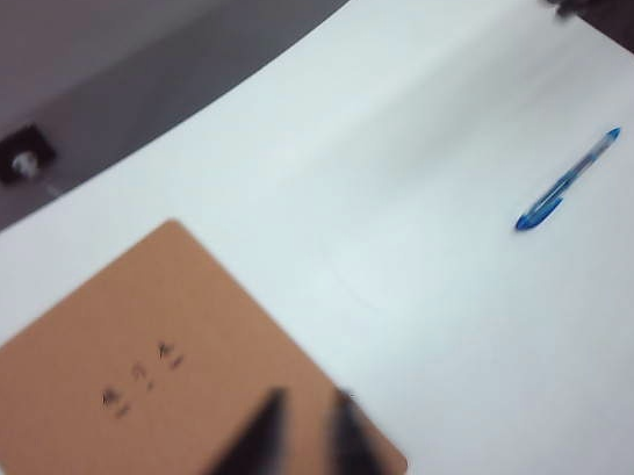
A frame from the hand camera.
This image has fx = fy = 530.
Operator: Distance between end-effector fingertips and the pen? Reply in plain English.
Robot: About 39.5 centimetres from the pen.
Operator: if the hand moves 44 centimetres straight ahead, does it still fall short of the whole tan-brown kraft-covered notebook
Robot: no
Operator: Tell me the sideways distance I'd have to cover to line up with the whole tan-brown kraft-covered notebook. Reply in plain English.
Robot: 13.9 centimetres to the left, approximately.
